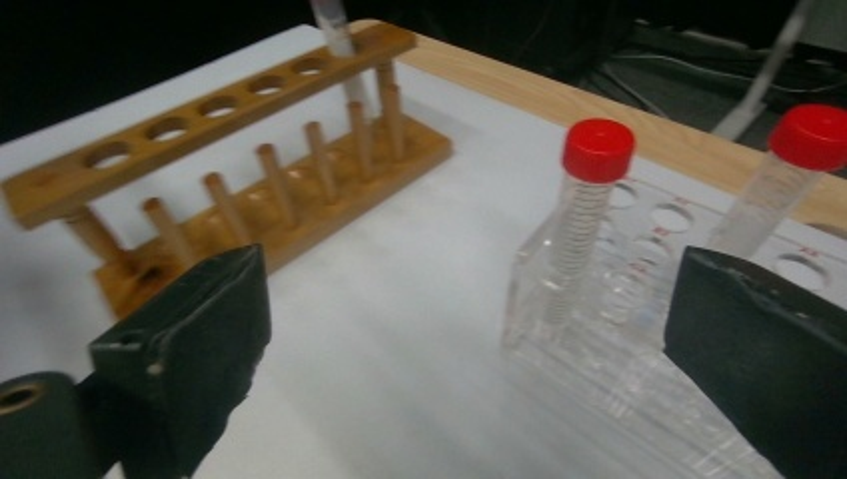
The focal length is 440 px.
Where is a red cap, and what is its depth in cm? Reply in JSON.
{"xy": [810, 132], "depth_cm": 13.0}
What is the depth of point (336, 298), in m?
0.252
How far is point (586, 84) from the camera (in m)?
1.600
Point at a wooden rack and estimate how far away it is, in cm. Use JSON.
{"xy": [292, 208], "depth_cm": 26.1}
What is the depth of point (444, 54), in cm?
50.2
